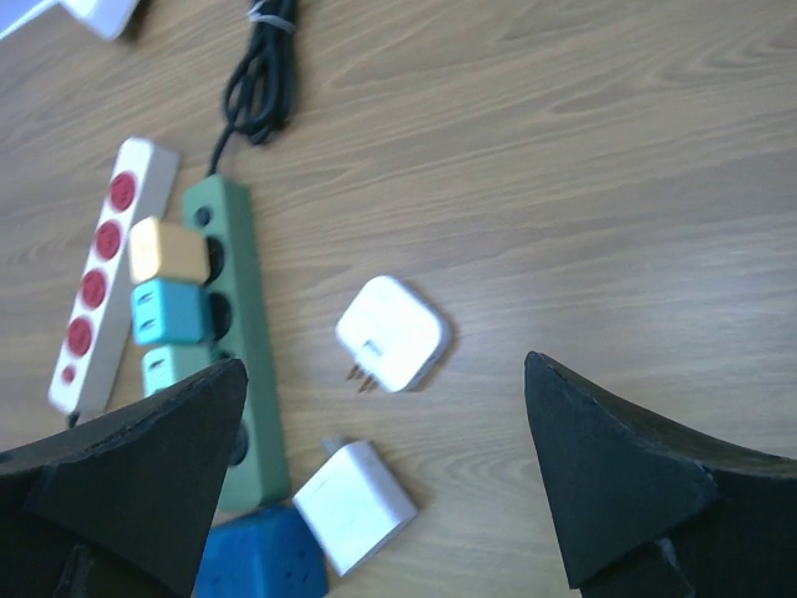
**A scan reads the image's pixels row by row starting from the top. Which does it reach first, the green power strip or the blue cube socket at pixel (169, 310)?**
the green power strip

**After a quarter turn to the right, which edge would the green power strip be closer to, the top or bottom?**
top

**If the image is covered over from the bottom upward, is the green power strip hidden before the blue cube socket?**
no

